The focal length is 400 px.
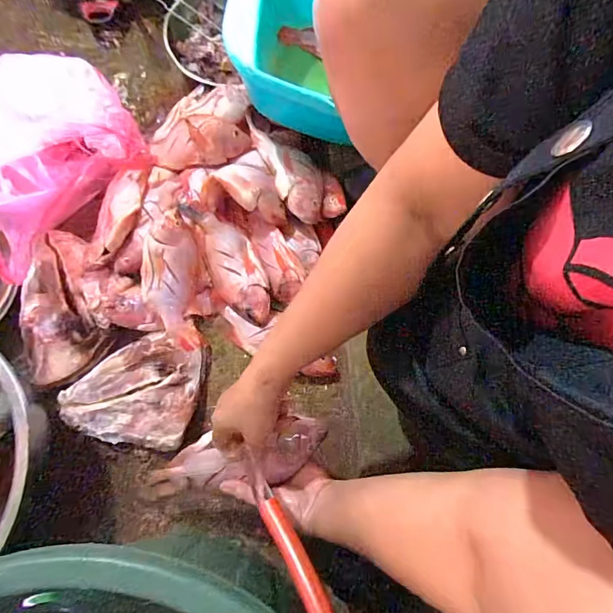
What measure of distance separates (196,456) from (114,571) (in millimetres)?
185

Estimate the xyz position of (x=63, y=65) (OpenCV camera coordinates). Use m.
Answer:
(-0.381, -0.378, 0.626)

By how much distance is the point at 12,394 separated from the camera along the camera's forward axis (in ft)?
1.746

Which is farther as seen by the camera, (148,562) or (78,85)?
(78,85)

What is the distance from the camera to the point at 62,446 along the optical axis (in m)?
0.557

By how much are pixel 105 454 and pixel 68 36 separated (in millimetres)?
782

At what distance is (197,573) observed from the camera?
28.9 cm

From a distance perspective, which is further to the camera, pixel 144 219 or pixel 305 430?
pixel 144 219

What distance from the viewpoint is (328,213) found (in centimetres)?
62.5

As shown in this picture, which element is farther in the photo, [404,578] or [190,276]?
[190,276]

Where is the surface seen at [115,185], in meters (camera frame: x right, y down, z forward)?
(-0.302, -0.191, 0.630)

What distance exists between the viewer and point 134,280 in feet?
1.986

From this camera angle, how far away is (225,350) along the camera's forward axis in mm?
625

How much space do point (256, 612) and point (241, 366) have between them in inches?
14.69

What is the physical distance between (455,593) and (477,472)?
0.077 m

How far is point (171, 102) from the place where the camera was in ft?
2.479

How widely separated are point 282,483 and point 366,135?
0.389 m

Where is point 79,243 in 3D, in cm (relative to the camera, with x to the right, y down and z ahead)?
(-35.7, -9.8, 62.8)

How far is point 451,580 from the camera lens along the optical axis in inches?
10.23

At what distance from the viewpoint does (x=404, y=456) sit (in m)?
0.552

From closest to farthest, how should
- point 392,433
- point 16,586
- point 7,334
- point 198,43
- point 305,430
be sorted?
point 16,586
point 305,430
point 392,433
point 7,334
point 198,43

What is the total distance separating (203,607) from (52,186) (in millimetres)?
598

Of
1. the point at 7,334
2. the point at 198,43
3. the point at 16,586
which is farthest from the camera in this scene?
the point at 198,43
